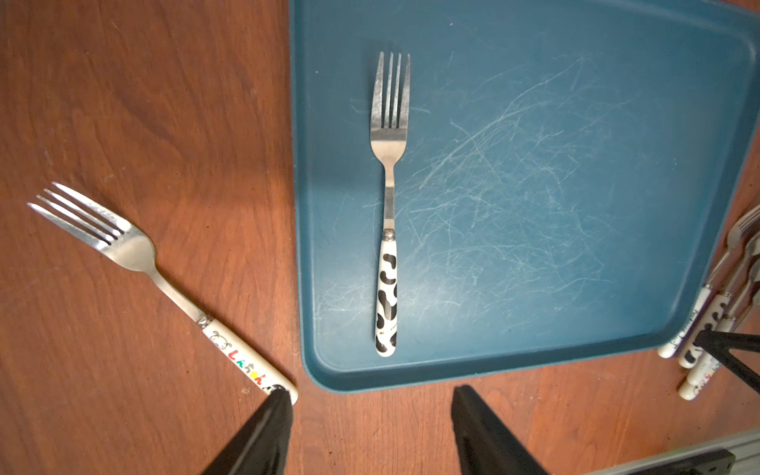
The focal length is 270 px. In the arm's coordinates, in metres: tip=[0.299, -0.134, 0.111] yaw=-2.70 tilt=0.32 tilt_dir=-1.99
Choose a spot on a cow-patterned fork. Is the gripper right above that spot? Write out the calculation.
Cow-patterned fork: at (389, 119)
Going straight down, the gripper lands at: (342, 282)
Offset right in the picture ≈ 0.031 m
Offset up in the picture ≈ 0.097 m
Picture right, in the arm's axes = (cos(yaw), sin(yaw)) = (cos(-2.70), sin(-2.70)) = (-0.904, -0.427)
Picture up, in the arm's axes = (-sin(yaw), cos(yaw)) = (0.427, -0.904)
Move = offset right × picture right + offset up × picture up = 0.031 × (-0.904, -0.427) + 0.097 × (0.427, -0.904) = (0.013, -0.101) m
New position = tip + move = (0.299, -0.134) + (0.013, -0.101) = (0.312, -0.235) m
Distance to move = √(0.013² + (-0.101)²) = 0.102 m
Lined up (within 0.02 m)? 0.102 ≥ 0.02, so no
